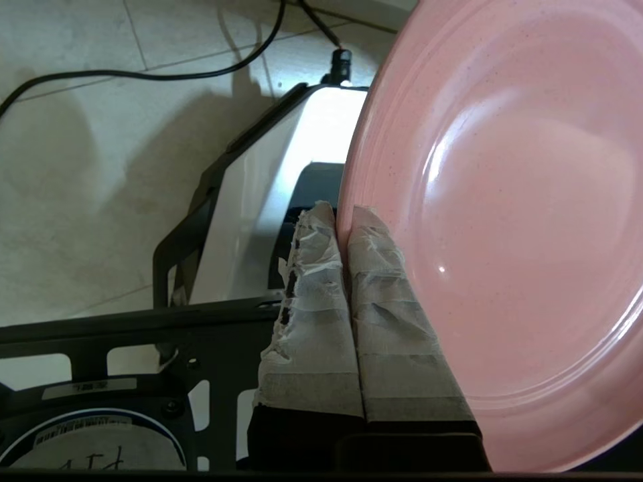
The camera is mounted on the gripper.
the surface at (x=558, y=65) distance to camera (centimetres)	16
the surface at (x=463, y=197) camera range (centimetres)	17
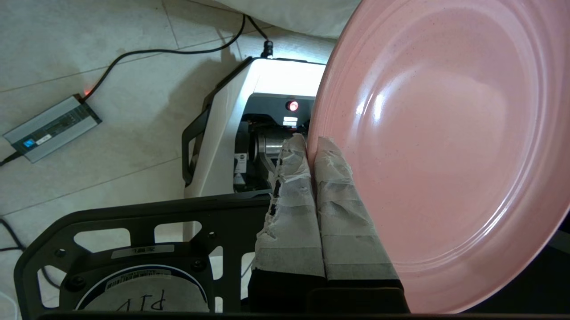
the surface at (x=251, y=156) distance to camera (centimetres)	85
the surface at (x=360, y=85) camera range (centimetres)	15
